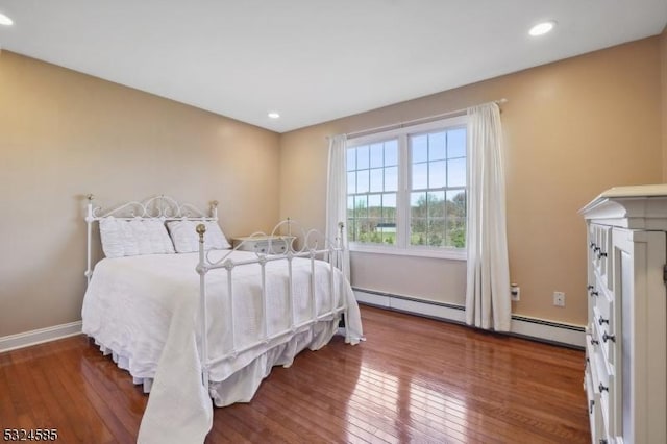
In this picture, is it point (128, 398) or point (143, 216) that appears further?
point (143, 216)

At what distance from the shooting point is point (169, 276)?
80.1 inches

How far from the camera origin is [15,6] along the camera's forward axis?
2031 millimetres

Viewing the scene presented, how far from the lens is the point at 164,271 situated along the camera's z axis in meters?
2.20

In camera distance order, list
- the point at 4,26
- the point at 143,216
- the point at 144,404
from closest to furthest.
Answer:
the point at 144,404
the point at 4,26
the point at 143,216

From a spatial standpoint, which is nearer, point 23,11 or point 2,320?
point 23,11

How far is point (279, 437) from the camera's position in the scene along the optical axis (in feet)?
5.11

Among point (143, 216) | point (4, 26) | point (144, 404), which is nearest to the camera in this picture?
point (144, 404)

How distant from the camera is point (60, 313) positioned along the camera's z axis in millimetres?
2832

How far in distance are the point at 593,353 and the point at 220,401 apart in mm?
2032

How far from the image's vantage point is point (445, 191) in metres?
3.36

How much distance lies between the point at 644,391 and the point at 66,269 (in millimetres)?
3835

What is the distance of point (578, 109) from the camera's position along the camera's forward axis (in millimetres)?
2598

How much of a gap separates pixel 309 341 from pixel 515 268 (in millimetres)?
2001

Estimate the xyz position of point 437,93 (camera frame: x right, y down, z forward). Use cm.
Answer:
(112, -139, 335)

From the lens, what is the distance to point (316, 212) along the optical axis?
14.6ft

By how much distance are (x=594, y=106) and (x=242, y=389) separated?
3400mm

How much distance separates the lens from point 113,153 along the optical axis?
3.13 m

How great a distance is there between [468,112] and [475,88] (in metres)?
0.26

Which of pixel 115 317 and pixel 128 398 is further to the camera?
pixel 115 317

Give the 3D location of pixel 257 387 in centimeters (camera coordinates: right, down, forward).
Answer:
(-48, 106, 199)

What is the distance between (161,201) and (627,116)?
173 inches

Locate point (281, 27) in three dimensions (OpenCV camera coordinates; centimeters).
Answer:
(-37, -140, 223)
